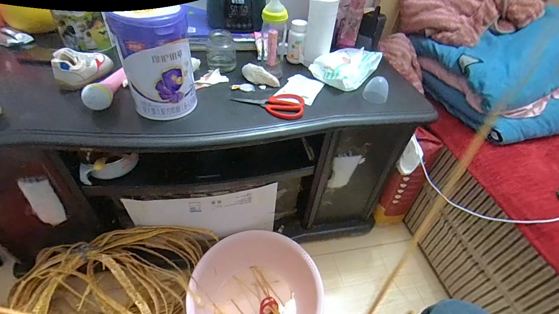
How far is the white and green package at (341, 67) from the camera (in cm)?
74.5
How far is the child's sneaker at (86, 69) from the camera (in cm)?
61.5
